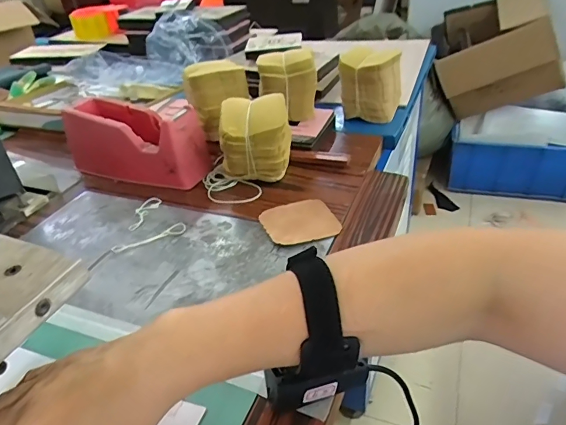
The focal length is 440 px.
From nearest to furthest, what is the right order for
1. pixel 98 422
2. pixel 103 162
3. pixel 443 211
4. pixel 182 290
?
pixel 98 422 → pixel 182 290 → pixel 103 162 → pixel 443 211

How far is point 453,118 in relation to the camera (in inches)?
76.40

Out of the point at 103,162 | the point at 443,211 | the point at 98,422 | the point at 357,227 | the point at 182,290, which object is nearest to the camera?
the point at 98,422

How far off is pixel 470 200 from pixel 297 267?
1.879 metres

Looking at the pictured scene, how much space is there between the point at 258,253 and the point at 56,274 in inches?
8.18

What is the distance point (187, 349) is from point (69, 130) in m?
0.473

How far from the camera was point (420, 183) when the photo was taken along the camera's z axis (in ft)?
6.437

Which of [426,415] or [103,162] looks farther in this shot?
[426,415]

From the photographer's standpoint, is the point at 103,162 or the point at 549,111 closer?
the point at 103,162

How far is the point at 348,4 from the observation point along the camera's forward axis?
2.311 m

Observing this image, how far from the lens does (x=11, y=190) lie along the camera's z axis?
1.789 ft

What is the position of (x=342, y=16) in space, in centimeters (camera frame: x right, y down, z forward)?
(31.5, -103.5, 233.0)

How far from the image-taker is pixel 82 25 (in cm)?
109.0

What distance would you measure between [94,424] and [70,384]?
29 millimetres

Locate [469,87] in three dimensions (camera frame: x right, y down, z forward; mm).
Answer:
(825, -554, 1956)

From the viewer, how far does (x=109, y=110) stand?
61.6 cm

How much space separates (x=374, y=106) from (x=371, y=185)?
0.594ft

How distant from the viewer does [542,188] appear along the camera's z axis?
1919mm

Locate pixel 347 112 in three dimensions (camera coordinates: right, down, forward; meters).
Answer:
(0.103, -0.159, 0.708)

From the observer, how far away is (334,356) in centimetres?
26.6

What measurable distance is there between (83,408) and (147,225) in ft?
0.936

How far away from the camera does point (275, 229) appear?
19.12 inches
